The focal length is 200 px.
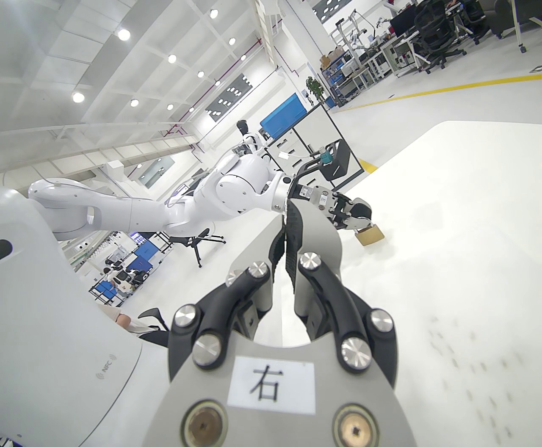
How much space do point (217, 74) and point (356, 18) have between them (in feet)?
12.890

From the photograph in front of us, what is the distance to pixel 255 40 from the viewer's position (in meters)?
5.681

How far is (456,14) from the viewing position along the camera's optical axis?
2499mm

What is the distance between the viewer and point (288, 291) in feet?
1.494

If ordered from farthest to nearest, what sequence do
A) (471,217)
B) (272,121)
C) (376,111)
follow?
(376,111)
(272,121)
(471,217)

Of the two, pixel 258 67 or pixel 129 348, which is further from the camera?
pixel 258 67

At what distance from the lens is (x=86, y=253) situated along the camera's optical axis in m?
4.523

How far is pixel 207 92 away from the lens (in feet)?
19.476

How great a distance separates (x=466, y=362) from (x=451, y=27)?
4.258m

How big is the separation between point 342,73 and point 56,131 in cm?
622.1

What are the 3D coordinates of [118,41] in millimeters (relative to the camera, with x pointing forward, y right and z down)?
(2966, -2486, -2730)

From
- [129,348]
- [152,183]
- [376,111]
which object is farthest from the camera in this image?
[152,183]

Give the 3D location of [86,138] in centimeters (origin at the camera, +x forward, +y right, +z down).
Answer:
(415.2, -410.7, -160.1)

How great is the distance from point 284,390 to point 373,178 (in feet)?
1.955

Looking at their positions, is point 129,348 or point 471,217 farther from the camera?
point 129,348

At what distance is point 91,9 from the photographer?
90.21 inches

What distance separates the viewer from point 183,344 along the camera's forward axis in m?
0.064

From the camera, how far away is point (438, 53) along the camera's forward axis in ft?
9.364

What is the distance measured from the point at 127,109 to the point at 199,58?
7.042 ft

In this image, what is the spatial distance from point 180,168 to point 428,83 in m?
5.801

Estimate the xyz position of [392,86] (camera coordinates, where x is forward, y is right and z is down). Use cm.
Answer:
(391.8, 237.9, -249.4)

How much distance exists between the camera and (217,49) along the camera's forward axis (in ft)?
16.757
